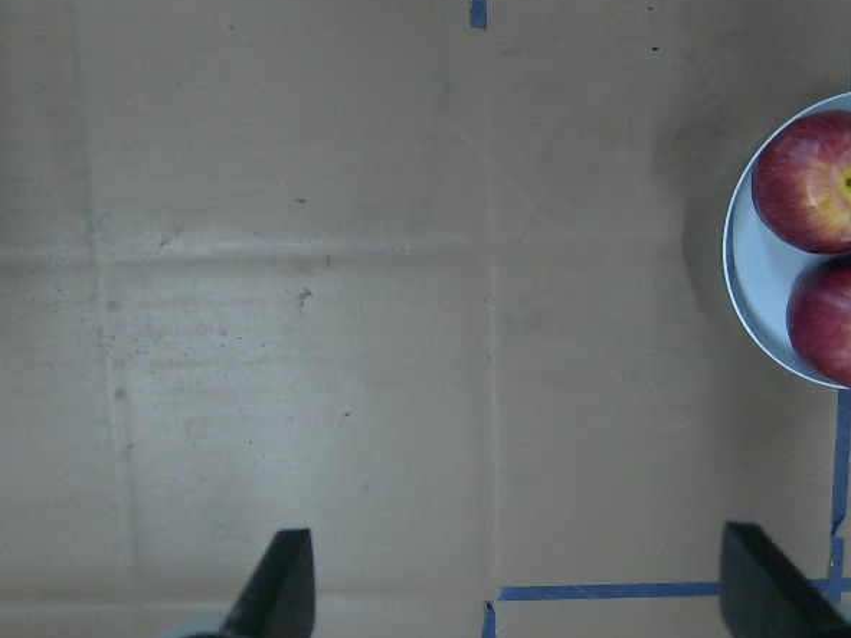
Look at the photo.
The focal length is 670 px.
Which way should you move, and how far in each direction, so you point directly at the apple near (833, 174)? Answer: 7.1 inches to the right, then 4.0 inches up.
10 inches forward along the gripper axis — would that still leave it short of the apple near (833, 174)? Answer yes or no. Answer: No.
